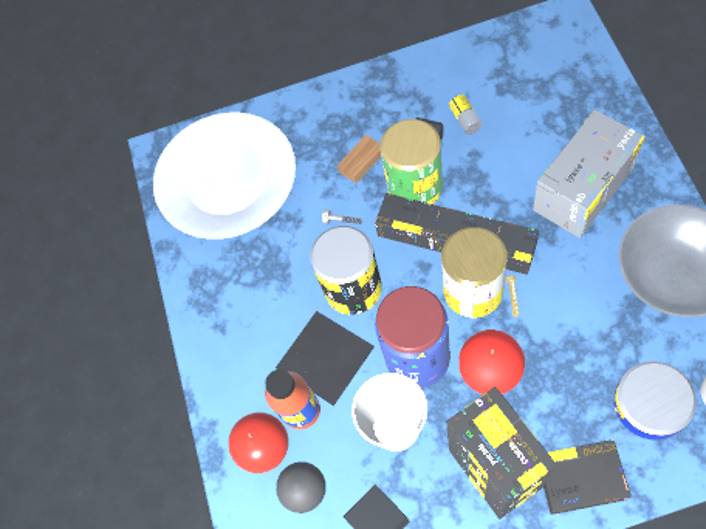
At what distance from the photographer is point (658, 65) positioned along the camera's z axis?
2.16m

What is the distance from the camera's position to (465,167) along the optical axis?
1.06m

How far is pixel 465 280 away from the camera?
2.876ft

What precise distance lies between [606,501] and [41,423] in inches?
60.94

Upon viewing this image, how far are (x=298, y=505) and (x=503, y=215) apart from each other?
44.8 centimetres

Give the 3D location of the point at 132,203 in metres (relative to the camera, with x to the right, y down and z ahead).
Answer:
(-0.610, -0.169, 2.197)

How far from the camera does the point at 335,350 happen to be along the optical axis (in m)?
0.98

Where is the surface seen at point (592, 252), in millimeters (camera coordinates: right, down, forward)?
(302, -15, 987)

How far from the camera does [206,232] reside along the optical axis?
3.461 feet

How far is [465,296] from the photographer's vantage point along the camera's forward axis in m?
0.91

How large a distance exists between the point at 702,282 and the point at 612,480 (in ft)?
0.91

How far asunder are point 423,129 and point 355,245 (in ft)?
0.57

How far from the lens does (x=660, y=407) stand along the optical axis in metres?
0.86

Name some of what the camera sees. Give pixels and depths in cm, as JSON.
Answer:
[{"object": "box", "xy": [443, 221], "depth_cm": 98.8}, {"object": "can", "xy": [654, 401], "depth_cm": 86.8}, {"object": "tile", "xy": [325, 356], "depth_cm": 97.4}]

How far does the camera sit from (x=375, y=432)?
926 mm
